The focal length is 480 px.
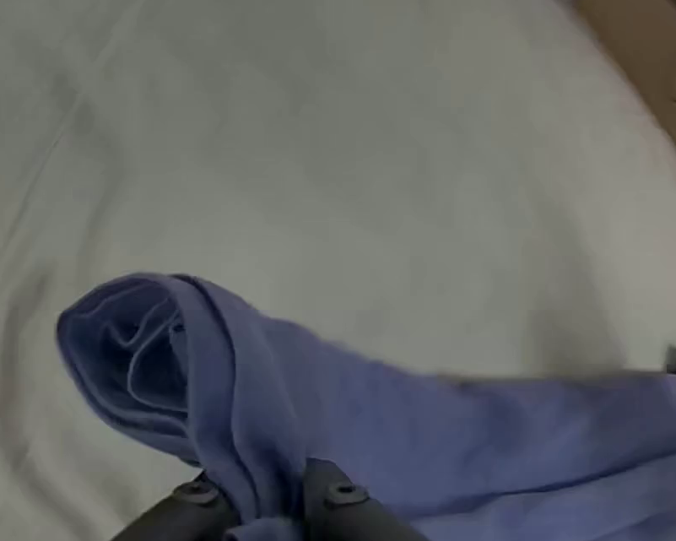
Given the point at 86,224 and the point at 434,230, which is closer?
the point at 86,224

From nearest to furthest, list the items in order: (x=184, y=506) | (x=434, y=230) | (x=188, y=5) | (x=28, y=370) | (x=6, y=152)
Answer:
(x=184, y=506)
(x=28, y=370)
(x=6, y=152)
(x=434, y=230)
(x=188, y=5)

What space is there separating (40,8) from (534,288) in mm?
476

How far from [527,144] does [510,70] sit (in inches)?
6.27

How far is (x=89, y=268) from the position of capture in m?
0.23

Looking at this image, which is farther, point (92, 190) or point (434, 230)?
point (434, 230)

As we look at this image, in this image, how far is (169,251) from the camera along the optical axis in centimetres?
25.7

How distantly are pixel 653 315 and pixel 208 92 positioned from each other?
1.542 ft

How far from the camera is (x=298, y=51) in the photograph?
1.328ft

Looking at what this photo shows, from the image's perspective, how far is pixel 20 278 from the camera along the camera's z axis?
0.697ft

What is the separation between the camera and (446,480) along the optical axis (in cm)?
24.7

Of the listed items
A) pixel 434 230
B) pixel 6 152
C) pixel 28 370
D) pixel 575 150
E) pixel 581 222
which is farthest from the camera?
pixel 575 150

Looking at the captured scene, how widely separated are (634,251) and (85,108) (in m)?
0.54

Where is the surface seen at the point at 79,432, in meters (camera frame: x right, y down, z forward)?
(-0.118, 0.077, 0.192)

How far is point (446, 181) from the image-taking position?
15.23 inches

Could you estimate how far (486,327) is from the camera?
1.068ft

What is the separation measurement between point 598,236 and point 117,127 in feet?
1.48

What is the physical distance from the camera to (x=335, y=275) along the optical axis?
295 mm

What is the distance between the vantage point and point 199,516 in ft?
0.27

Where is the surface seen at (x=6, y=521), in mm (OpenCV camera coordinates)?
(-142, 114, 158)

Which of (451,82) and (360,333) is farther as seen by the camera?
(451,82)

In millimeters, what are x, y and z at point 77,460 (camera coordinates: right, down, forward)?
(-117, 89, 186)

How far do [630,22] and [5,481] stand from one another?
4.087 feet
